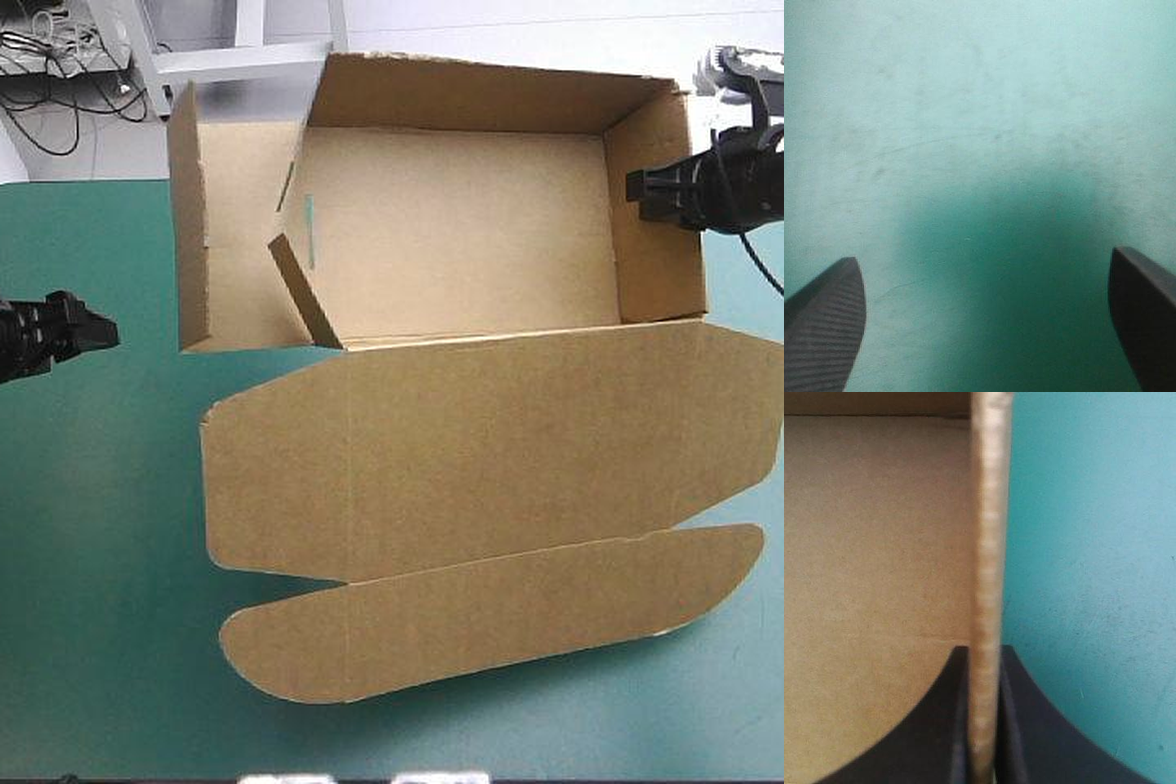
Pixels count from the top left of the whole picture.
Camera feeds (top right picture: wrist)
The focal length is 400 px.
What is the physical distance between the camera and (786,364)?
0.257 feet

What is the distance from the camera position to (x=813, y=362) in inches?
3.54

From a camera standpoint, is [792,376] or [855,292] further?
[855,292]

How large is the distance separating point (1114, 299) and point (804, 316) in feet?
0.265

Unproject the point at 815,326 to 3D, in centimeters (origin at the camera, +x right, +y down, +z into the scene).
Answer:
(-3.6, 2.8, 9.1)

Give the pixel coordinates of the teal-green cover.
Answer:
(984, 123)

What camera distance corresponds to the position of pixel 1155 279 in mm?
96

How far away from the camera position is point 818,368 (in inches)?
3.65

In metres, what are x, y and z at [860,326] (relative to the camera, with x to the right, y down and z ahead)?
(-0.034, 0.037, 0.117)

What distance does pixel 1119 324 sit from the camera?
114mm

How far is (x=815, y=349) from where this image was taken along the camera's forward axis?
0.091 m

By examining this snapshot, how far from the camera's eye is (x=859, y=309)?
11.6cm

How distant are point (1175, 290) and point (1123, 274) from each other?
18 millimetres

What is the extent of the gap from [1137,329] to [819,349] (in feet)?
0.248

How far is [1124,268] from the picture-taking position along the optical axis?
108mm

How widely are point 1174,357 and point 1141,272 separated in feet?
0.067
